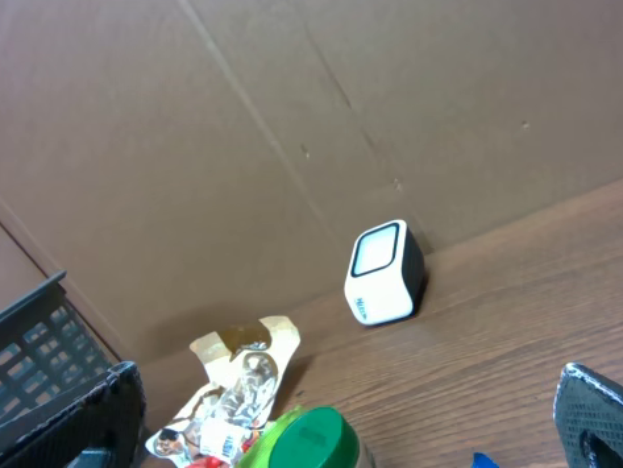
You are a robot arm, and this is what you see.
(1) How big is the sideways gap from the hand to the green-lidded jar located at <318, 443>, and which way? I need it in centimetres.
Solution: left: 2.3 cm
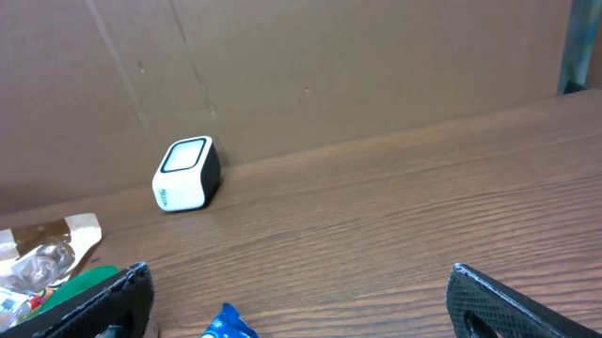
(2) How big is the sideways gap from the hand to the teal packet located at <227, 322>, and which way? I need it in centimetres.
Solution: left: 6.2 cm
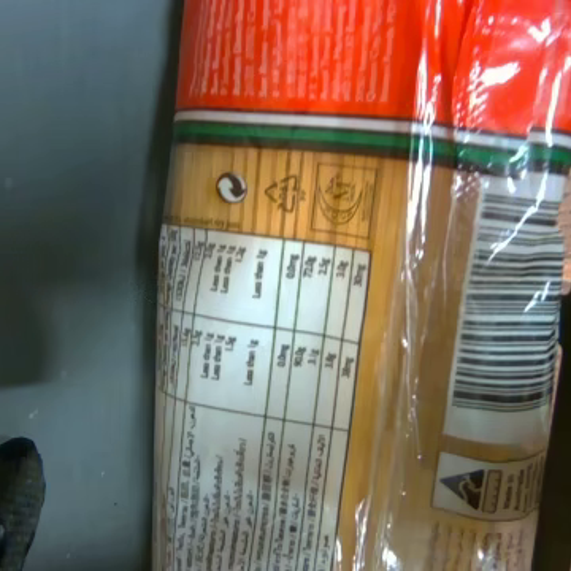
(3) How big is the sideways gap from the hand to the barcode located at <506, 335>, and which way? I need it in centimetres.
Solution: right: 3.3 cm
